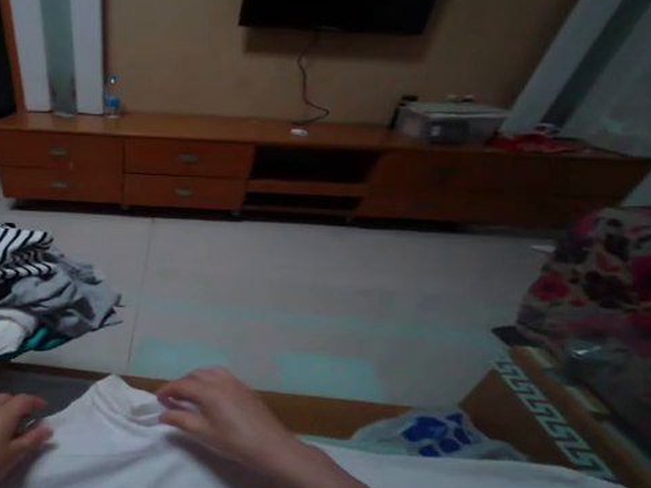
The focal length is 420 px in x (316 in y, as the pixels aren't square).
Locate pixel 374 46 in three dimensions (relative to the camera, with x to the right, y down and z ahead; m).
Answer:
(0.172, -1.080, 1.961)

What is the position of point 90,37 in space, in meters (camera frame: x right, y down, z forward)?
(-0.917, -1.125, 1.526)

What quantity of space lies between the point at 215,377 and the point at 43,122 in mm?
1954

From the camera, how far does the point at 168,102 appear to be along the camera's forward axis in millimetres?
1827

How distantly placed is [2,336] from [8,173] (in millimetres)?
1566

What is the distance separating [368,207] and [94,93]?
1395mm

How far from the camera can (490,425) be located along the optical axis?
32.93 inches

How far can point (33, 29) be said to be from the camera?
4.625 feet

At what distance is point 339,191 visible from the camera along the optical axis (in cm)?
194.8

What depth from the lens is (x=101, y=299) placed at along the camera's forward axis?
21.36 inches

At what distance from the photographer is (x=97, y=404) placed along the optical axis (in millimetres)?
385

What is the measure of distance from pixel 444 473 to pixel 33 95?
6.930ft

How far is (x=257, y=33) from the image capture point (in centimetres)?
177.8

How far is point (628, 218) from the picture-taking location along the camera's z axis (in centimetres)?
121.8

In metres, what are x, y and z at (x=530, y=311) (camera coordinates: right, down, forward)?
(0.505, 0.244, 1.417)

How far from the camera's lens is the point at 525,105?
2.325 meters
